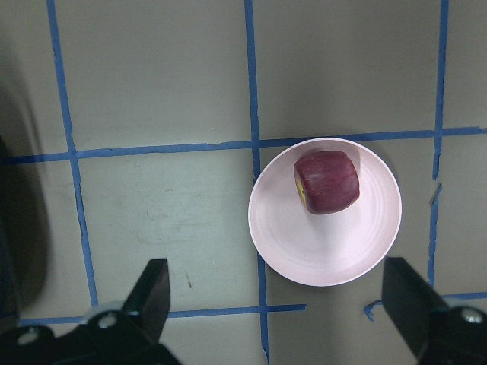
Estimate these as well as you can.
Query: How wide must the gripper open to fit around the wide pink plate in cm? Round it.
Result: 20 centimeters
Query: If I'm looking through this camera, how far away is the wide pink plate in cm? Round it.
Result: 49 centimeters
